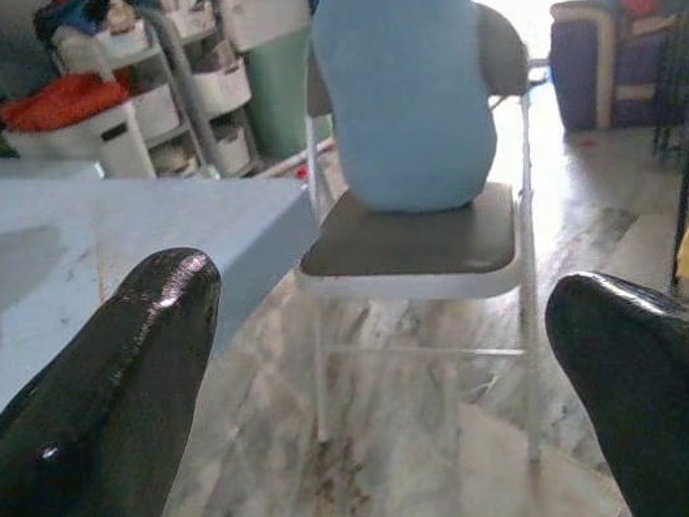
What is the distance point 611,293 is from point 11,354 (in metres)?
0.323

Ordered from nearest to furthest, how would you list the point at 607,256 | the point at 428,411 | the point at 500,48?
the point at 500,48
the point at 428,411
the point at 607,256

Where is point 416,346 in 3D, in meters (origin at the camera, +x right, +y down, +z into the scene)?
(0.175, 0.212, 1.283)

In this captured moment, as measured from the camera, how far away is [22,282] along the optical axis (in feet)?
1.235

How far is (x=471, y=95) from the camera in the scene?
0.896 metres

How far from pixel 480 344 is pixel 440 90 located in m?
0.613

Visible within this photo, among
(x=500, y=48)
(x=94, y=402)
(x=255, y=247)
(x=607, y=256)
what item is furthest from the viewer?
(x=607, y=256)

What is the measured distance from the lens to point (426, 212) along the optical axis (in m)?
0.962

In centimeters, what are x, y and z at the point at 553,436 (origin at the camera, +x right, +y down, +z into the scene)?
(39.5, 33.6, 99.8)

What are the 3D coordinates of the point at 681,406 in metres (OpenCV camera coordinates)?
(0.044, 0.019, 0.069)

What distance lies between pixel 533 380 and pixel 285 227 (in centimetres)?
74.4

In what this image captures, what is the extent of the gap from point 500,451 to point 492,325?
13.88 inches

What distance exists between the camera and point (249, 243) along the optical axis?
1.155ft

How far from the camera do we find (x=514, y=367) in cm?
115.9

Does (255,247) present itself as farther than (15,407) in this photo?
Yes

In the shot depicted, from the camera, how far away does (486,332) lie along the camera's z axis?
126.9 cm

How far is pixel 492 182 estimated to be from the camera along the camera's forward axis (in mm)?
1021

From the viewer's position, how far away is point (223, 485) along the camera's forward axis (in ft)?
3.496

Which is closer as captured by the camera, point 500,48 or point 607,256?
point 500,48

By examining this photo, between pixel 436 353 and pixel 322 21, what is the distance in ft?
2.188

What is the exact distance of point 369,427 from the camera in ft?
3.622

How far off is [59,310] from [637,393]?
0.330 metres
